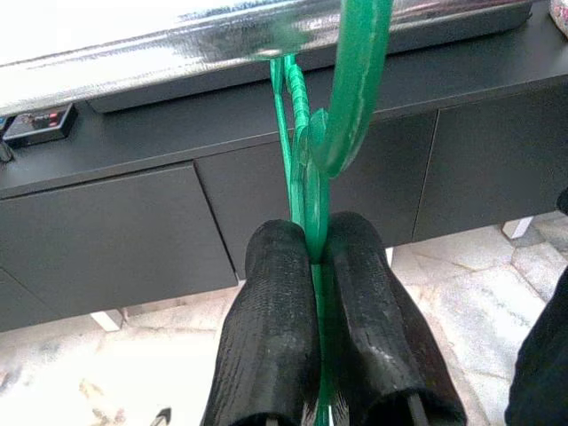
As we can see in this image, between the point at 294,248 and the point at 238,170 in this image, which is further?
the point at 238,170

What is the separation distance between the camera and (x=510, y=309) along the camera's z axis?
854 mm

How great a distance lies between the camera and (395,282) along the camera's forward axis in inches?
2.67

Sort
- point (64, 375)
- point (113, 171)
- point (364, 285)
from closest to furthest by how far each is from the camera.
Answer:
point (364, 285) → point (113, 171) → point (64, 375)

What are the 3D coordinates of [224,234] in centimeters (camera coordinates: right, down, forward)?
(-10.8, 3.8, 62.5)

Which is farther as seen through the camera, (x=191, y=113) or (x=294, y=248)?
(x=191, y=113)

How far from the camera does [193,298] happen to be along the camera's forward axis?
98.9cm

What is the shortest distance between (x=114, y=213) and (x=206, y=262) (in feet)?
0.634

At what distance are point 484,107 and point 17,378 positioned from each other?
116.1cm

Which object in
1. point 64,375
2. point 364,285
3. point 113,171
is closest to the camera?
point 364,285

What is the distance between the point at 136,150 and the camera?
0.516 m

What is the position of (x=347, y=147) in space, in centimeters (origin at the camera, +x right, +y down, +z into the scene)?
(1.1, -1.1, 6.3)

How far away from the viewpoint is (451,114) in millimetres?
524

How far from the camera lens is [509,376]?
758mm

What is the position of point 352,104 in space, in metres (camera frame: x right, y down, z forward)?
(0.011, -0.018, 0.061)

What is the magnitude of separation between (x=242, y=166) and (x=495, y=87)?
1.245 feet

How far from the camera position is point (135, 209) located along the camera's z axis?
1.795ft

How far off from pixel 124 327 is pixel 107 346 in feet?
0.194

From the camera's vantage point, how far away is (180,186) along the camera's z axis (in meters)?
0.529

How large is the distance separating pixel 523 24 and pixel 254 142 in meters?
0.537

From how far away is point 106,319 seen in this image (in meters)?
0.905

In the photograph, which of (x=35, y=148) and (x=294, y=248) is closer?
(x=294, y=248)

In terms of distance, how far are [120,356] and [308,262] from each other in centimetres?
98.5
